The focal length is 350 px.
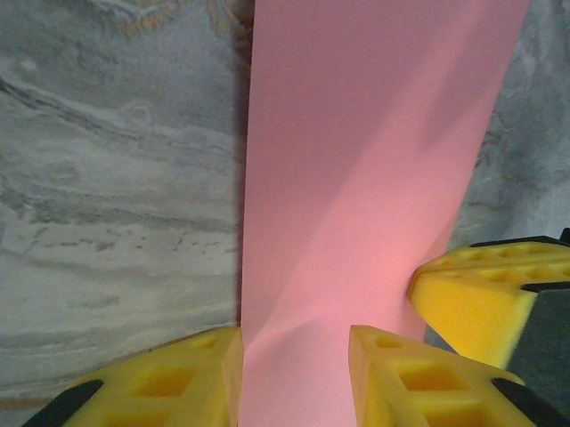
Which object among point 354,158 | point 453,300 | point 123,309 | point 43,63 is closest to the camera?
point 43,63

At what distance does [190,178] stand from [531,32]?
14.7 centimetres

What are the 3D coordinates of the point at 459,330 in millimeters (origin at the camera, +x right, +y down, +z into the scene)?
(60, 41, 122)

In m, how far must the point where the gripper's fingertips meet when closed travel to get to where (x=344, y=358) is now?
0.045

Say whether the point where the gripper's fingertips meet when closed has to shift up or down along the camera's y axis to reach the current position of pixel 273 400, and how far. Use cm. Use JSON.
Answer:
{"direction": "down", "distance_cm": 2.6}

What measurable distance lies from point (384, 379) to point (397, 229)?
0.224 feet

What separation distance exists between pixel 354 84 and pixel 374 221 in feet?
0.146

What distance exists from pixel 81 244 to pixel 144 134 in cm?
2.4

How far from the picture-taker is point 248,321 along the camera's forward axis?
0.095 meters

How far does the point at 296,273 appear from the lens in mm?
100

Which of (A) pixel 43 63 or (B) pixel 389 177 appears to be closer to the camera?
(A) pixel 43 63

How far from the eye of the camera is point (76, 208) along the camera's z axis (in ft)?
0.204

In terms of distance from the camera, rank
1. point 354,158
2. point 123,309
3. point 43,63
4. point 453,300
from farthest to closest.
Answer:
point 453,300 → point 354,158 → point 123,309 → point 43,63

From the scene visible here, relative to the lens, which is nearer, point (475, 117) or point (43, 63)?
point (43, 63)

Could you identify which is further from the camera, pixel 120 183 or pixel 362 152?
pixel 362 152

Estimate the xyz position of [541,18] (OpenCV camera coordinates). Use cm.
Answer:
(9.9, -7.8, 13.7)

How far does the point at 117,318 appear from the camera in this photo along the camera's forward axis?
7.3cm

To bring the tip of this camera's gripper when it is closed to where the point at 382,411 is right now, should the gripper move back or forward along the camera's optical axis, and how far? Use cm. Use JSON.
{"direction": "back", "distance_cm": 3.1}

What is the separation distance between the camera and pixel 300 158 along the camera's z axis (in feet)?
0.290

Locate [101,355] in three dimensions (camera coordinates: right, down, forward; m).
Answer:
(-0.040, 0.030, 0.074)

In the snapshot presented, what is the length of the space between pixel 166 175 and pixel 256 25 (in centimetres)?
3.6

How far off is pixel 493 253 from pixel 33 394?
15.7 centimetres

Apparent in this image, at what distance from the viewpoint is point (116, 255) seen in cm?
6.9

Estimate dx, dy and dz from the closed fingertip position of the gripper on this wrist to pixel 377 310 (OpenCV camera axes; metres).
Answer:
(0.032, 0.001, 0.040)

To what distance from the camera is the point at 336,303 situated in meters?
0.116

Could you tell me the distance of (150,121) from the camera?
2.55 inches

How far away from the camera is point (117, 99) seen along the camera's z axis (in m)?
0.060
